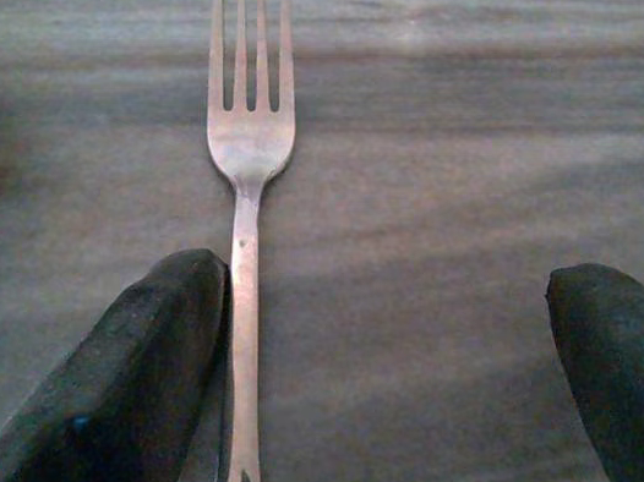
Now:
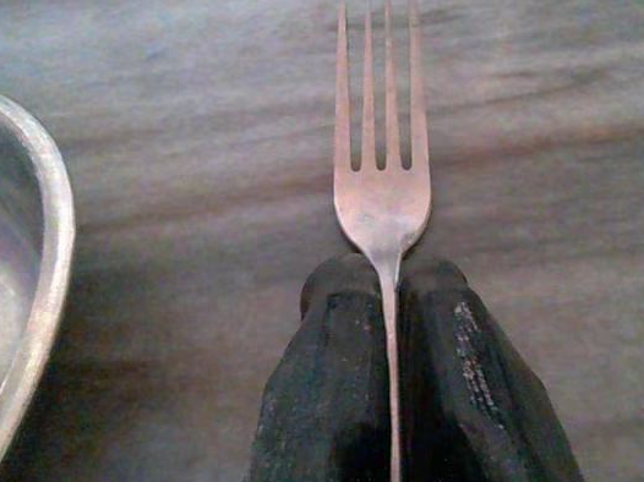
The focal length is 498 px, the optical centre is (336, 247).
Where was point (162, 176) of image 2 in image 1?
[42, 37]
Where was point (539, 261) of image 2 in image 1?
[345, 131]
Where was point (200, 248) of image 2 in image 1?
[68, 94]
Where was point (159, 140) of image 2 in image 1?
[45, 9]
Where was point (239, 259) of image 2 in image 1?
[102, 105]
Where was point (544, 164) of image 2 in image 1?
[369, 69]
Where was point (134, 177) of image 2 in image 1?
[15, 34]
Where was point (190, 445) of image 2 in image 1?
[35, 224]
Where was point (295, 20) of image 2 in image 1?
out of view
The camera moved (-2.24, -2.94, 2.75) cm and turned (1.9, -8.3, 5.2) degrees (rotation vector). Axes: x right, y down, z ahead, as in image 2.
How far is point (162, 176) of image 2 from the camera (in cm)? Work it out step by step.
Match in image 1: (42, 37)
Lens distortion: small
Corrected for the turn = (42, 37) rotated by (-1.9, 8.3, -5.2) degrees = (120, 92)
Parallax in y = 92 - 176 = -84 px
Pixels from centre = 92 - 247 = -155 px
Depth = (focal length × move down - pixels from centre × move ahead) / parallax = (498 × (-2.94) - (-155) × 2.75) / (-84) = (-1464.12 - (-426.25)) / (-84) = -1037.87 / (-84) = 12.4 cm
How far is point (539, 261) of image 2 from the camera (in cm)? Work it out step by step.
Match in image 1: (345, 131)
Lens distortion: small
Corrected for the turn = (345, 131) rotated by (-1.9, 8.3, -5.2) degrees = (408, 143)
Parallax in x = 408 - 539 = -131 px
Pixels from centre = 408 - 336 = 72 px
Depth = (focal length × move right - pixels from centre × move ahead) / parallax = (498 × (-2.24) - 72 × 2.75) / (-131) = (-1115.52 - 198) / (-131) = -1313.52 / (-131) = 10.0 cm
